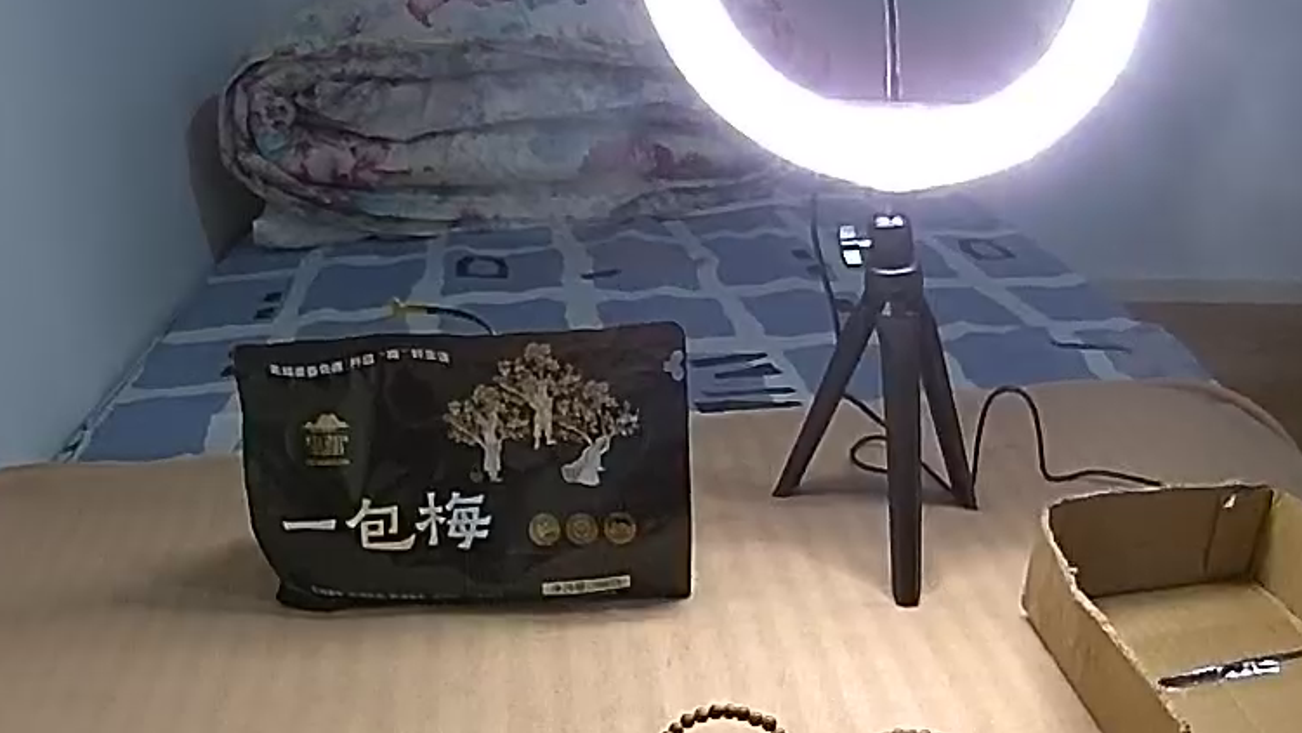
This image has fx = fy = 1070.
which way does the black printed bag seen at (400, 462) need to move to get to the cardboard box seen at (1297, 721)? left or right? Right
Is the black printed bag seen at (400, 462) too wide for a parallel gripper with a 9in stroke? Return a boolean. False
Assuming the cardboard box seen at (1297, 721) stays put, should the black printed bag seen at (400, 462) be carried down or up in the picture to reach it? Down
